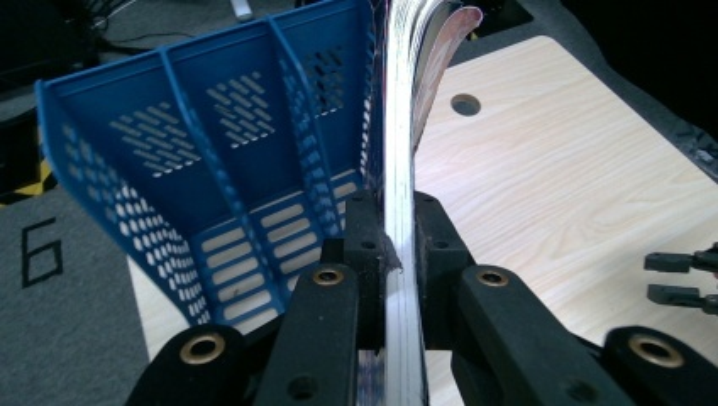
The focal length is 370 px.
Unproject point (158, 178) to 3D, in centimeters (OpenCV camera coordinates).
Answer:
(-20.7, -2.6, 37.8)

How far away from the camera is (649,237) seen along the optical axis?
1.652 ft

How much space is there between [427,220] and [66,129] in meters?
0.286

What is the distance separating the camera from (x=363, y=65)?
362 millimetres

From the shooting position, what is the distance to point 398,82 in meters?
0.101

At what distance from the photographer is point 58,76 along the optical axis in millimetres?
1505

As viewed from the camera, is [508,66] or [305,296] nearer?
[305,296]

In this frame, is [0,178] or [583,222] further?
[0,178]

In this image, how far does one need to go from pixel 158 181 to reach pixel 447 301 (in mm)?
381

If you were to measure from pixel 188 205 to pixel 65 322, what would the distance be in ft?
3.142

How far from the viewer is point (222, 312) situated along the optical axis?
1.466 ft

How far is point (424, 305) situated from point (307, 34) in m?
0.305

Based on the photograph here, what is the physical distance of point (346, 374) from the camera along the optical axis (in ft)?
0.166

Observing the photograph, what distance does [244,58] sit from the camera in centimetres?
31.2

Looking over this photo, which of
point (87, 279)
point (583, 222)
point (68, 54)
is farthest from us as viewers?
point (68, 54)

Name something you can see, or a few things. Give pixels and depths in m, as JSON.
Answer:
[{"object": "file rack", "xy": [204, 144], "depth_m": 0.273}]

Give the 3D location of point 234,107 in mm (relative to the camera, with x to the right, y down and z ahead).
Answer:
(-119, -92, 352)

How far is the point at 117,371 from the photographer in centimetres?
99.6
